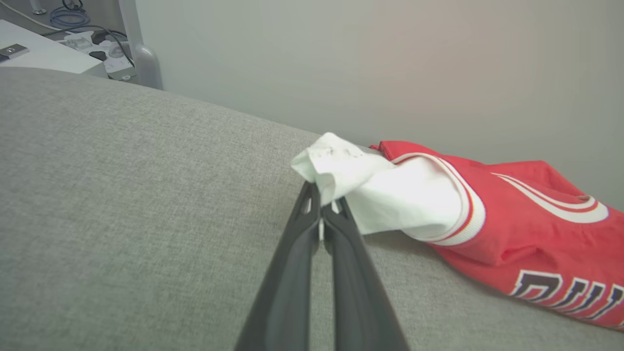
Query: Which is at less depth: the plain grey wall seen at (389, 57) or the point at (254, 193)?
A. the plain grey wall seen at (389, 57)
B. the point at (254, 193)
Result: B
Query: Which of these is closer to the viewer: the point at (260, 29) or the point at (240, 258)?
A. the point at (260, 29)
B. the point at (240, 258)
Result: B
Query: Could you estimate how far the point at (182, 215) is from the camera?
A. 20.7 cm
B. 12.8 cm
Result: B
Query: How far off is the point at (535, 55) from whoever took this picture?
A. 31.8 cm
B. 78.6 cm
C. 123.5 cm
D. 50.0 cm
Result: A
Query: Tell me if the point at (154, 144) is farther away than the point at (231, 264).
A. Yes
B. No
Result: A
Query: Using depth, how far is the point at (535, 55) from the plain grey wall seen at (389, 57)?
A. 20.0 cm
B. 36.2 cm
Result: A
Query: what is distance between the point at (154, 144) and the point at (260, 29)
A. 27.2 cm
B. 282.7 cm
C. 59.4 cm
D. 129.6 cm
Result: A
